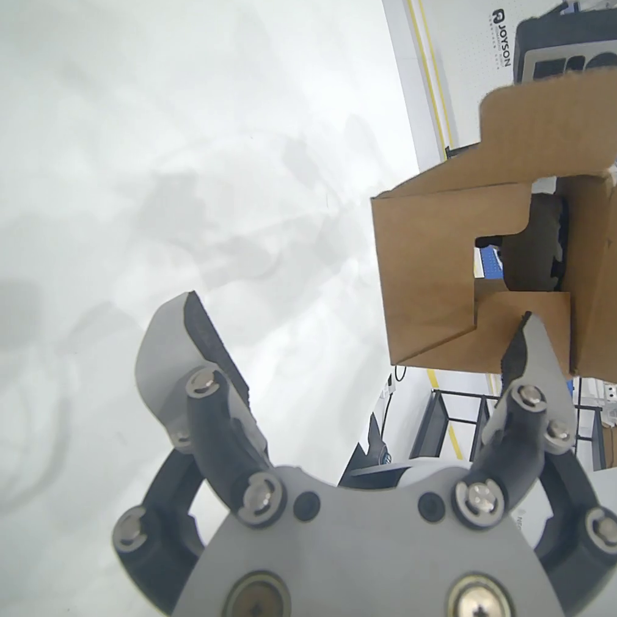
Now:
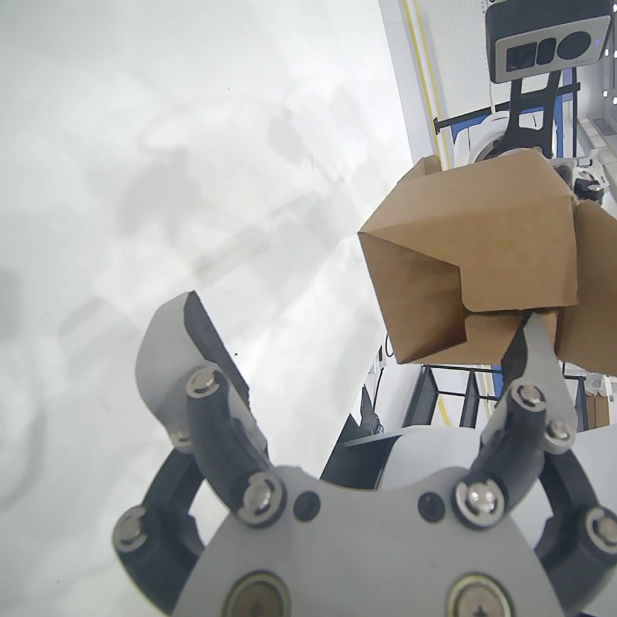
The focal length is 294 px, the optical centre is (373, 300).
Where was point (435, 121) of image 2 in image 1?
[447, 149]
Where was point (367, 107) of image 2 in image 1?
[378, 135]
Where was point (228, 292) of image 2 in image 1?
[235, 311]
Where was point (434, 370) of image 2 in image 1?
[445, 396]
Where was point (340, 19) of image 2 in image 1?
[354, 54]
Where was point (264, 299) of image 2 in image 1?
[271, 319]
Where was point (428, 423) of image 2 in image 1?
[437, 453]
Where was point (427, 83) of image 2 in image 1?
[440, 113]
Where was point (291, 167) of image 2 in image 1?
[302, 191]
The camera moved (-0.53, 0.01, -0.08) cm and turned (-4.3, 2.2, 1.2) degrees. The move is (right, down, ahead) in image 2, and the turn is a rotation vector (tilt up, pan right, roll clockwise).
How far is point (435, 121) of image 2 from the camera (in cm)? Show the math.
Same point in image 1: (447, 149)
Lens distortion: small
Corrected for the turn = (447, 149) rotated by (4.3, -2.2, -1.2) degrees = (434, 120)
Parallax in x = 434 − 435 = -1 px, too small to triangulate
Depth ≈ 267.0 cm
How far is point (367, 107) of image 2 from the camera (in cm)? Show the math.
Same point in image 1: (378, 135)
Lens distortion: small
Corrected for the turn = (378, 135) rotated by (4.3, -2.2, -1.2) degrees = (363, 105)
Parallax in x = 363 − 367 = -4 px, too small to triangulate
Depth ≈ 44.8 cm
